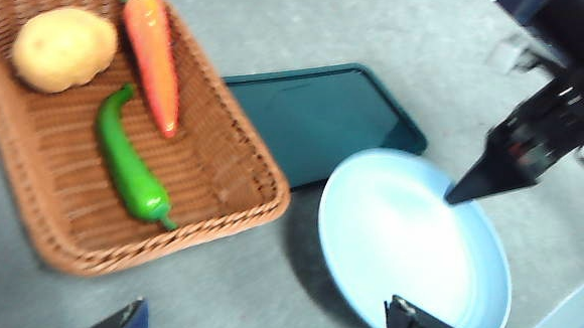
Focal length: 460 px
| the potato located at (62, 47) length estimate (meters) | 0.096 |
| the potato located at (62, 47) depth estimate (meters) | 0.387 |
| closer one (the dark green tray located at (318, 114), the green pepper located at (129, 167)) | green pepper |
